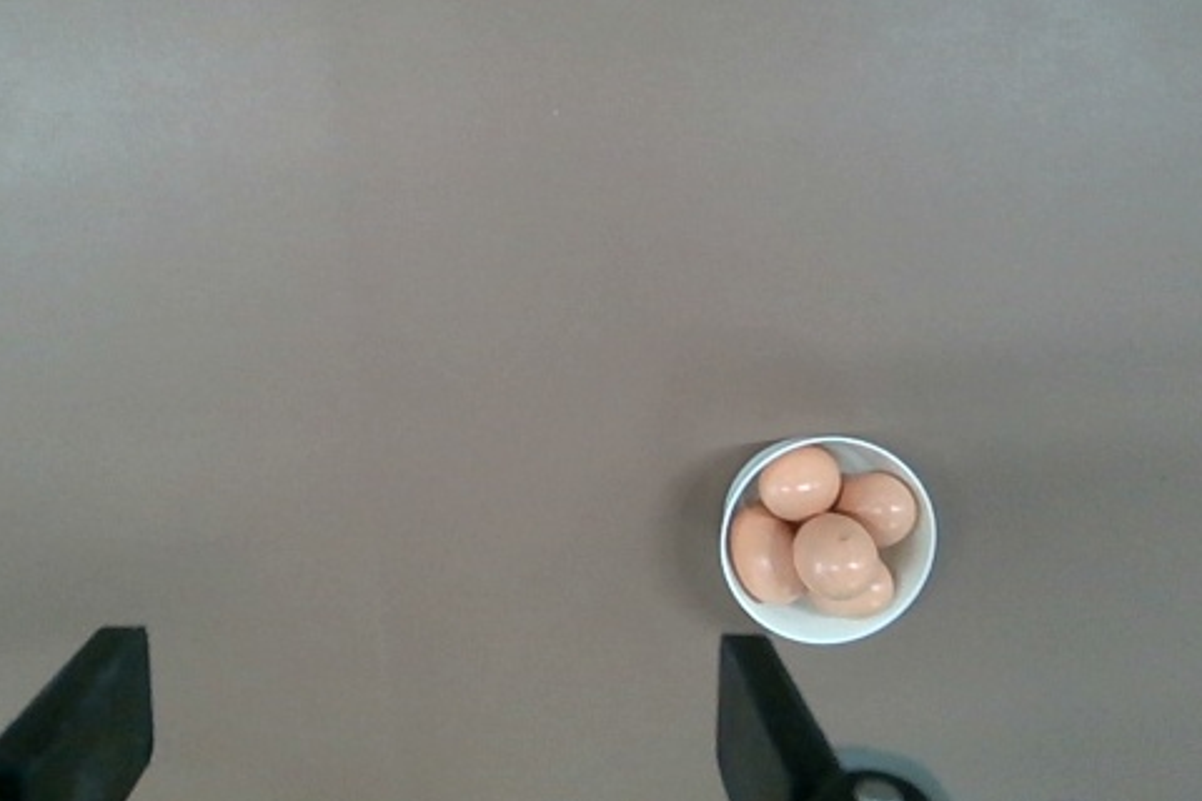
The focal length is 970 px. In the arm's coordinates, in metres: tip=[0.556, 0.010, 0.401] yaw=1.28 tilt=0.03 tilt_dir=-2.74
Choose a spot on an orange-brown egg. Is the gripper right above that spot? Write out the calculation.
Orange-brown egg: pixel (760, 536)
Going straight down, the gripper lands at: (495, 341)
Error right in the picture ≈ 0.143 m
Error up in the picture ≈ -0.105 m
Picture right, in the arm's axes = (cos(yaw), sin(yaw)) = (cos(1.28), sin(1.28)) = (0.287, 0.958)
Picture up, in the arm's axes = (-sin(yaw), cos(yaw)) = (-0.958, 0.287)
Move = error right * picture right + error up * picture up = 0.143 * (0.287, 0.958) + (-0.105) * (-0.958, 0.287) = (0.142, 0.107) m
Goal = tip + move = (0.556, 0.010) + (0.142, 0.107) = (0.698, 0.117) m
Distance to move = sqrt(0.142^2 + 0.107^2) = 0.178 m
Lined up (within 0.02 m)? 0.178 >= 0.02, so no
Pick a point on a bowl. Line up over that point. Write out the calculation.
Bowl: pixel (797, 622)
Going straight down, the gripper lands at: (495, 341)
Error right in the picture ≈ 0.165 m
Error up in the picture ≈ -0.154 m
Picture right, in the arm's axes = (cos(yaw), sin(yaw)) = (cos(1.28), sin(1.28)) = (0.287, 0.958)
Picture up, in the arm's axes = (-sin(yaw), cos(yaw)) = (-0.958, 0.287)
Move = error right * picture right + error up * picture up = 0.165 * (0.287, 0.958) + (-0.154) * (-0.958, 0.287) = (0.195, 0.114) m
Goal = tip + move = (0.556, 0.010) + (0.195, 0.114) = (0.751, 0.124) m
Distance to move = sqrt(0.195^2 + 0.114^2) = 0.226 m
Already lined up (within 0.02 m)? 0.226 >= 0.02, so no
